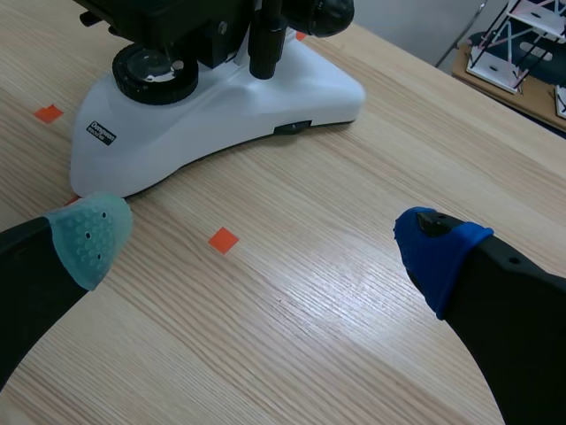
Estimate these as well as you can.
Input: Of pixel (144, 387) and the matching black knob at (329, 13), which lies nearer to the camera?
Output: pixel (144, 387)
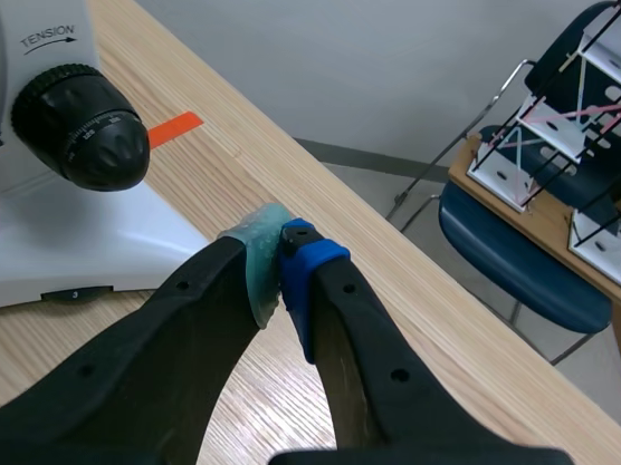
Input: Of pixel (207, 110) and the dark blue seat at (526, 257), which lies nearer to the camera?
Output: pixel (207, 110)
